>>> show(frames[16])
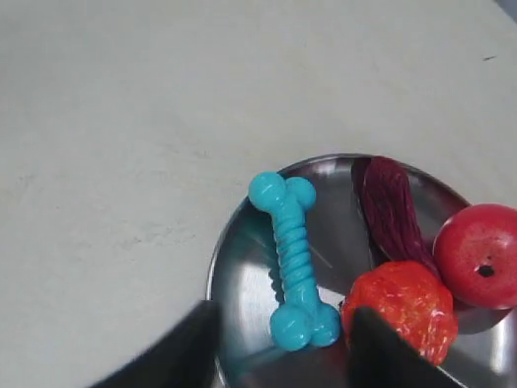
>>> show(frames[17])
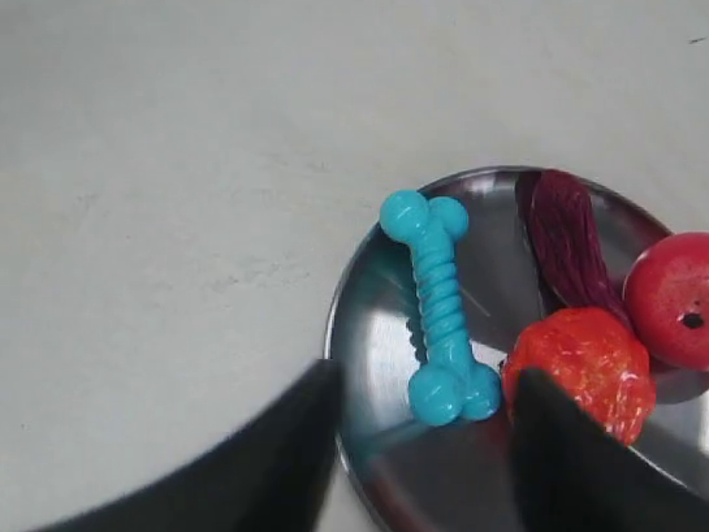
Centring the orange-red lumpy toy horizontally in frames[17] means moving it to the left.
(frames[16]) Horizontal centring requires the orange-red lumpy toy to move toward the left.
